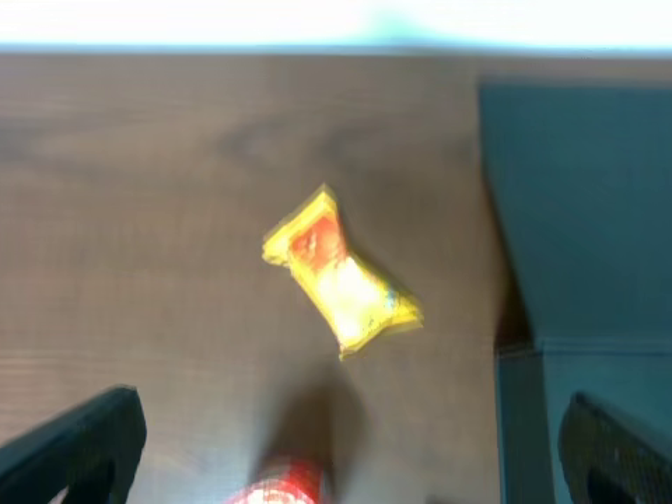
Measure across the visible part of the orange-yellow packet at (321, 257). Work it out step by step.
Physical size ≈ 11.8 cm
Edge pixels: (290, 216), (379, 332)
Apparent size = √((379 - 290)² + (332 - 216)²) = 146 px
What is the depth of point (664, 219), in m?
0.345
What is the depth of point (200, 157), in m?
0.388
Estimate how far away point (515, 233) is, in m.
0.332
